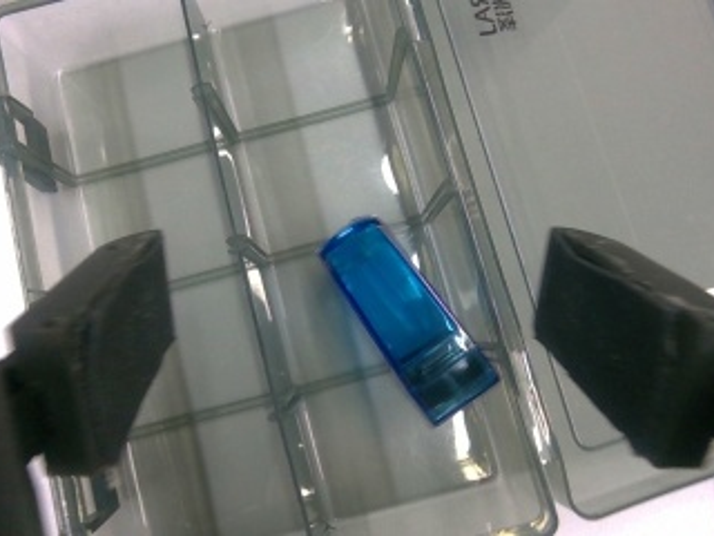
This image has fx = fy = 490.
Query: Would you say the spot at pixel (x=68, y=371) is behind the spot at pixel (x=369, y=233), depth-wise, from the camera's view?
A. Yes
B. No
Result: B.
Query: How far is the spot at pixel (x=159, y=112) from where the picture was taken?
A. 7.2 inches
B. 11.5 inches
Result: A.
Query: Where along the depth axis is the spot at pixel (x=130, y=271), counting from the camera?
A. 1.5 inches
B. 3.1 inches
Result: B.
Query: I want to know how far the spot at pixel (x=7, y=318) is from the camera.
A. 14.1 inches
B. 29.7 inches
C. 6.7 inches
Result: C.
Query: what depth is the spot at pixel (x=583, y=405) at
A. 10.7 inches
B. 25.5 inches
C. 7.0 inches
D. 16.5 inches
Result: C.
